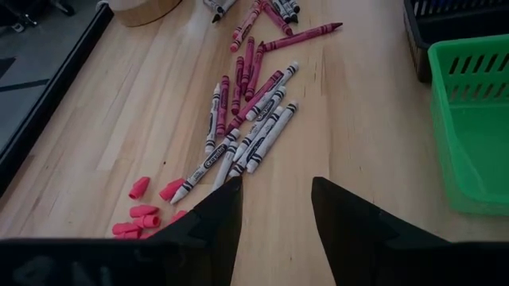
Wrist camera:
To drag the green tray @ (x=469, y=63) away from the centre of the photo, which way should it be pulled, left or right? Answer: Right.
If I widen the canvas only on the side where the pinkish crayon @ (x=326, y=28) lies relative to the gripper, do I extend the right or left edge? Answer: Right.
